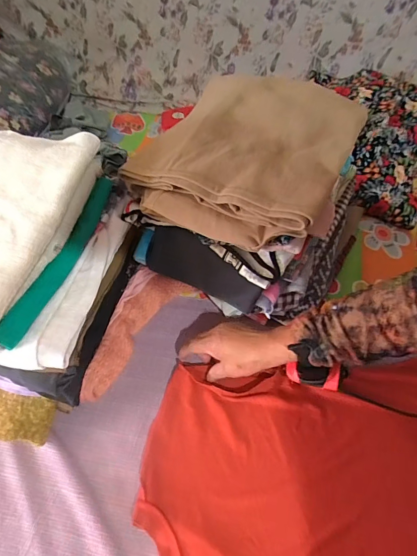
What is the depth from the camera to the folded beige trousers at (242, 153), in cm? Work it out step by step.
Edge pixels: (128, 157), (329, 226)
Real size across the line of sight ≈ 30.5 cm
Apparent size = √((329 - 128)² + (226 - 157)²) = 213 px
Focal length ≈ 350 px
Depth = focal length × real size / apparent size = 350 × 30.5 / 213 = 50.1 cm
